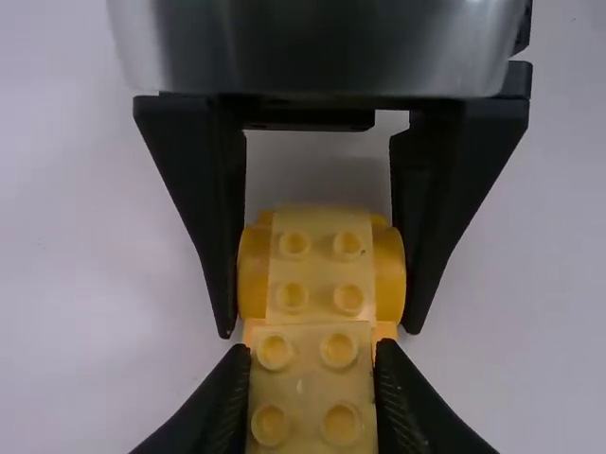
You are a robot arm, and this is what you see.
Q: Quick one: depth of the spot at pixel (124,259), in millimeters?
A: Estimated at 155 mm.
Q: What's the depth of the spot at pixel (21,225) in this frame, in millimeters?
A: The depth is 163 mm.
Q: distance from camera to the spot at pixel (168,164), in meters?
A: It's 0.095 m away.
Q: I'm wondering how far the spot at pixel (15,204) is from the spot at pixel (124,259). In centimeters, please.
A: The distance is about 6.4 cm.
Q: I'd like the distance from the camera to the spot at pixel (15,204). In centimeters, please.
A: I'd say 16.8 cm.
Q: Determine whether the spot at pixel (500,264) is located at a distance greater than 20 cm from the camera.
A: Nope
